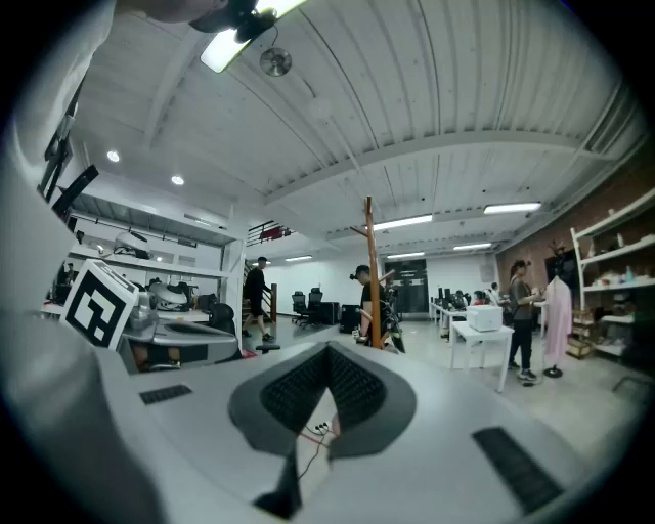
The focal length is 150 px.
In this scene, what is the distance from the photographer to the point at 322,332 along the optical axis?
12.369 feet

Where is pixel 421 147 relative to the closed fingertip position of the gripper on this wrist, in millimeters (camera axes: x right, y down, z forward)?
(962, -1252, 1129)

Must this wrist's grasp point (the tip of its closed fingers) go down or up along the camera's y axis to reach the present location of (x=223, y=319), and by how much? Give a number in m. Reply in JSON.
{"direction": "down", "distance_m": 0.424}

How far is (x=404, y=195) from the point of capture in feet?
7.794

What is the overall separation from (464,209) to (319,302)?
4243mm

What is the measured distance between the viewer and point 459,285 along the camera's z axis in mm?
4333

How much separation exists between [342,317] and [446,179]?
4.303m

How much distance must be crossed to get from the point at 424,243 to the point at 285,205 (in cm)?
427.6

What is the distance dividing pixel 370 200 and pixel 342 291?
4349mm

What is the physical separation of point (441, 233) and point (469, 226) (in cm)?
79.7

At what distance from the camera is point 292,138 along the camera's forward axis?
138.3 centimetres

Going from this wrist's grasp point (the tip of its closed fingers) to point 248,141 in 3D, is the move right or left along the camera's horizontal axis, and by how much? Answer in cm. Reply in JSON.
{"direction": "left", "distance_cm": 90.0}

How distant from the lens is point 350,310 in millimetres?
4558

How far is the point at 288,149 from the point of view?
1533mm

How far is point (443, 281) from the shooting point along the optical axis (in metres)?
4.615

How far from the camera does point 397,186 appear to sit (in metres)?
2.157

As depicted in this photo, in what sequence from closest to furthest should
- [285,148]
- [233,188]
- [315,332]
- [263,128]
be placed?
[263,128], [285,148], [233,188], [315,332]

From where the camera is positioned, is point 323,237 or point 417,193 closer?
point 417,193

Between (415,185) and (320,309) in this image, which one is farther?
(320,309)

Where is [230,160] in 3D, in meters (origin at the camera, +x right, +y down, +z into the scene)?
(-1.257, -1.319, 1.553)

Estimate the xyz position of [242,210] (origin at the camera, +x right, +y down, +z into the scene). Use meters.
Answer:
(-1.292, -0.785, 2.043)

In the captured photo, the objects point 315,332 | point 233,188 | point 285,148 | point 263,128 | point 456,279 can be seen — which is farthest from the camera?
point 456,279

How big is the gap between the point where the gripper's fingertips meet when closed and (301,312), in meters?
4.604

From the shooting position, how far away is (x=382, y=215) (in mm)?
2627

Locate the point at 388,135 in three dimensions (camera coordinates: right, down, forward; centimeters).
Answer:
(63.6, -137.1, 131.3)

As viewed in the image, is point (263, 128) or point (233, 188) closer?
point (263, 128)

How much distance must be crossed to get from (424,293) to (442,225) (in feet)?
9.058
